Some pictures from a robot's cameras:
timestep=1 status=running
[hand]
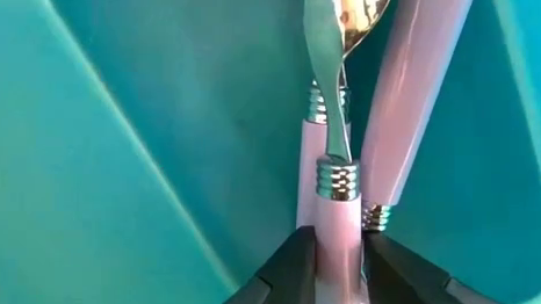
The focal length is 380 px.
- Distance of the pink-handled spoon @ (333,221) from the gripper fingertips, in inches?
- ~0.7 inches.
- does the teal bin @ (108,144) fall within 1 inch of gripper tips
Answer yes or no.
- No.
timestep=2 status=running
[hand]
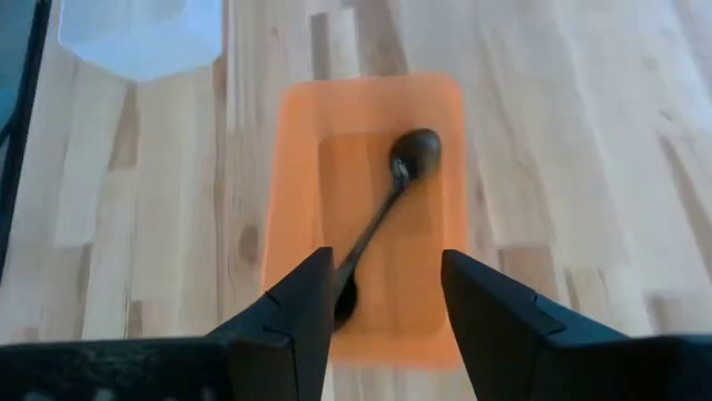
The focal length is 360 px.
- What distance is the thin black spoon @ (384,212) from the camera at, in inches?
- ~11.4 inches.
